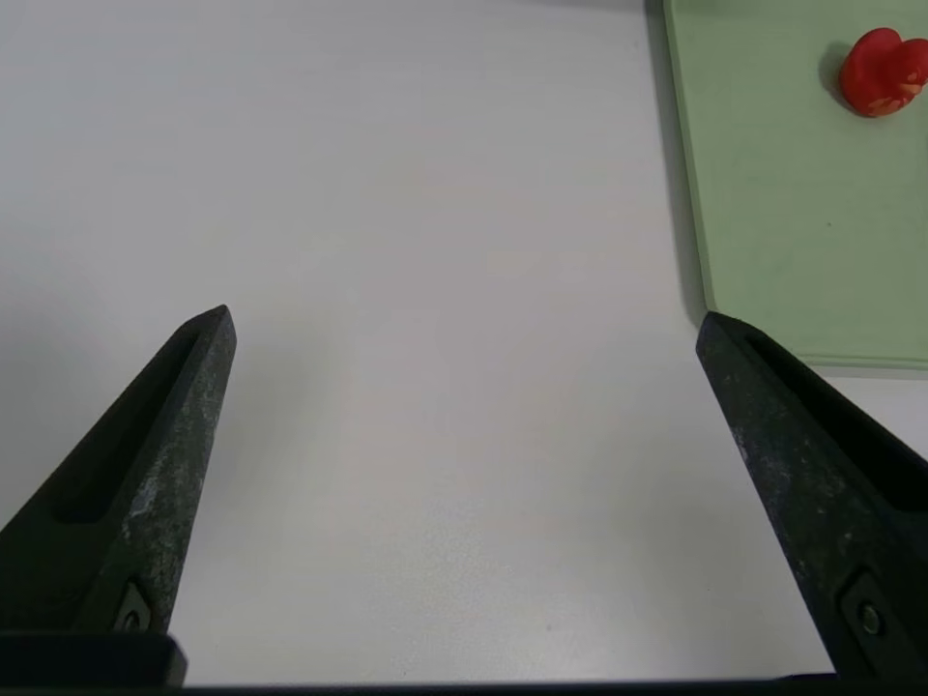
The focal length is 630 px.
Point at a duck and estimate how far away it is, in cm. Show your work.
Location: (888, 72)
Opposite edges: (856, 45), (915, 96)
Apparent span = sqrt((915 - 856)^2 + (96 - 45)^2) = 78 px
Actual span: about 4.5 cm
Depth = focal length * actual span / apparent span = 630 * 4.5 / 78 = 36.3 cm
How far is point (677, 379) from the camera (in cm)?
30.9
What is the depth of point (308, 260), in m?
0.301
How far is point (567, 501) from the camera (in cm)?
28.4
